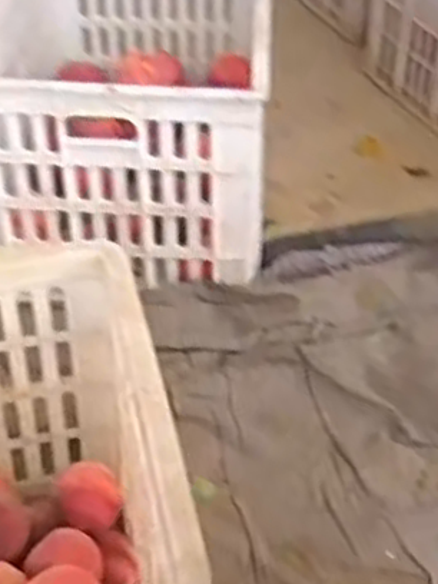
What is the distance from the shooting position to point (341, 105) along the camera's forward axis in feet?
4.890

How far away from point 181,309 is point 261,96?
0.279 meters

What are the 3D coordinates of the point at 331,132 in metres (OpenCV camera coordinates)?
(0.178, -0.252, 1.434)

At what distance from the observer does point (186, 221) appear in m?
1.065

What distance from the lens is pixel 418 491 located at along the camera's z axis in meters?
0.948

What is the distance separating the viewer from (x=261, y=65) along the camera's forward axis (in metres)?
0.957

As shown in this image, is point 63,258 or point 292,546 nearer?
point 63,258

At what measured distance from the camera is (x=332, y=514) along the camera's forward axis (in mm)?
911

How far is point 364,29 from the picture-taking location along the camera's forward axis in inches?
60.51

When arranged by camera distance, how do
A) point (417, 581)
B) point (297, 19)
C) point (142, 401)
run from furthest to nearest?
point (297, 19)
point (417, 581)
point (142, 401)

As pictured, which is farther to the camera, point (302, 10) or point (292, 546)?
point (302, 10)

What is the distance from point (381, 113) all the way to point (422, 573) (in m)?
0.818

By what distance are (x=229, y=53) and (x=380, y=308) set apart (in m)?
0.519

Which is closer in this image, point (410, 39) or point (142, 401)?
point (142, 401)

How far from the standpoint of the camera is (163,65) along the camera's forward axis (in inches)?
52.13

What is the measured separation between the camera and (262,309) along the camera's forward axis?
1.073 meters

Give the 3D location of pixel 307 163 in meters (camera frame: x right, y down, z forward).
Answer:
(0.134, -0.194, 1.379)

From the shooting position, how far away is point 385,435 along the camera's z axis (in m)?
0.988

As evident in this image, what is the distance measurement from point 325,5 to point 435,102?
39.2 centimetres

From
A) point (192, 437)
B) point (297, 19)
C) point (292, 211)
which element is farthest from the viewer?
point (297, 19)

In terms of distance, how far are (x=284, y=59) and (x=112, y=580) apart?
3.285 ft

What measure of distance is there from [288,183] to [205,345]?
37.3 cm

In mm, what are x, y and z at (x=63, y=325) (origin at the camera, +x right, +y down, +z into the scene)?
(-132, 28, 795)
